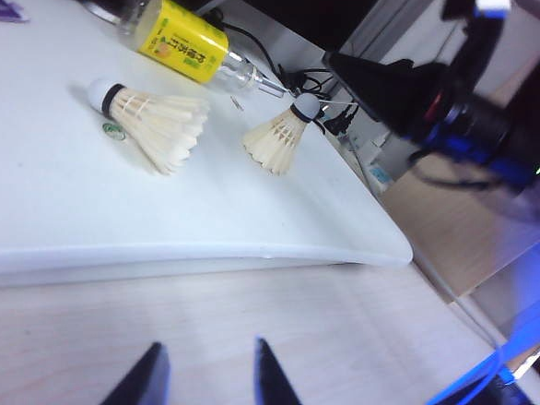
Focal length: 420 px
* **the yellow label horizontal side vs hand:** left
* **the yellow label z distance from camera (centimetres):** 44.0
